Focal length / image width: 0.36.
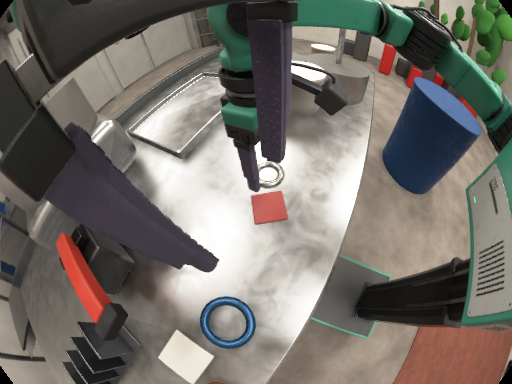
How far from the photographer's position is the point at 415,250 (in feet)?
3.49

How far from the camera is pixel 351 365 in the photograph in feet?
2.37

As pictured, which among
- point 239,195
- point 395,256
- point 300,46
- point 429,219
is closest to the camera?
point 239,195

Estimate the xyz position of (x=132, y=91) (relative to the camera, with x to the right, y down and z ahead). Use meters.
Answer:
(-2.776, -2.259, 3.118)

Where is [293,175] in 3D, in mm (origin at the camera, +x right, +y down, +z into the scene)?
(89, -39, 434)

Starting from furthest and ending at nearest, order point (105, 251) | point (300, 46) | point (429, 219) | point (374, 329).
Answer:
point (300, 46)
point (429, 219)
point (374, 329)
point (105, 251)

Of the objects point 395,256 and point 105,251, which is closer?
point 105,251

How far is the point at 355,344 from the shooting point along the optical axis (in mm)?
805

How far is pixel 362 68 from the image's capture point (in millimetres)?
530

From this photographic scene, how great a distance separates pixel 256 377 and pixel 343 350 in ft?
3.49

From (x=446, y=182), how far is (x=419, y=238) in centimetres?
97.7

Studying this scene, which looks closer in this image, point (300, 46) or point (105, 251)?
point (105, 251)

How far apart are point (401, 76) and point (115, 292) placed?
17.174 feet

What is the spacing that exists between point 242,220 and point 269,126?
11.50 inches

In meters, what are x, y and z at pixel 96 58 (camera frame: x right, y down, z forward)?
(-3.409, -2.854, 2.175)

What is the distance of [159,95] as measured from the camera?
758mm

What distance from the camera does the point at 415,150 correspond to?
1.06m

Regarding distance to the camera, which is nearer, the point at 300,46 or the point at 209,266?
the point at 209,266

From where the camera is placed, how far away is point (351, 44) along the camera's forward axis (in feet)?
9.89

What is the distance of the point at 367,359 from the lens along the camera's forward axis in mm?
721

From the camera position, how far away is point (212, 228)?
1.248 ft

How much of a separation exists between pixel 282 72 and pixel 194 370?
43.5 centimetres

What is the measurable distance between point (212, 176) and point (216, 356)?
401mm
